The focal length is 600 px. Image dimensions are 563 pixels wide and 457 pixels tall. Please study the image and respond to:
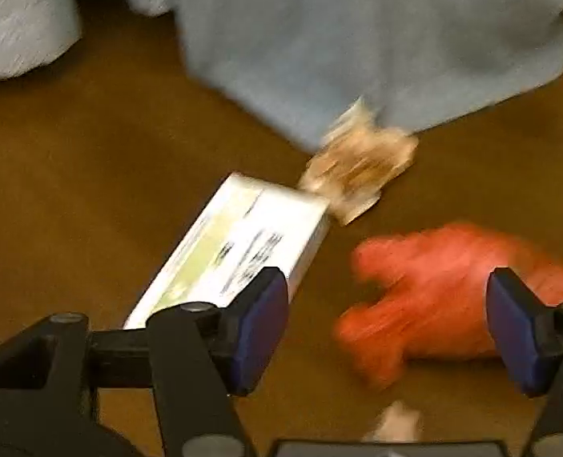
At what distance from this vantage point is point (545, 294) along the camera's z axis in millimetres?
267

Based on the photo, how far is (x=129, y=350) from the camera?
99 millimetres

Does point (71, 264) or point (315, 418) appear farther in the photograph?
point (71, 264)

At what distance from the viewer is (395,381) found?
30.6 cm

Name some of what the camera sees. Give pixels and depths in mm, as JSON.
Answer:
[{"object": "orange bag", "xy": [468, 307], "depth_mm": 279}]

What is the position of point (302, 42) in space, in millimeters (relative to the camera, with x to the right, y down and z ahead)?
(14, -139, 436)

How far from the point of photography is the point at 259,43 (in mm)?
460

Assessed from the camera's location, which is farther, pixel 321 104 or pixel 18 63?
pixel 18 63

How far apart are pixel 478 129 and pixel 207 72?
23.1cm

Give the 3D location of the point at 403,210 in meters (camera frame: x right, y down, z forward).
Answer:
(0.080, -0.011, 0.394)

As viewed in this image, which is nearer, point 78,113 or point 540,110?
point 540,110

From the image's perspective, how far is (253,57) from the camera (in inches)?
18.53

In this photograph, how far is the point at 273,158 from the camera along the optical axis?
440mm

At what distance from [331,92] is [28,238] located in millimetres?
248

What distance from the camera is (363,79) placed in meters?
0.409

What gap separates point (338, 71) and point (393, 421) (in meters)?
0.254

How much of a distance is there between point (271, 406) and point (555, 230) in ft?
0.700

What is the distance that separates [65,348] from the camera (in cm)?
9.1
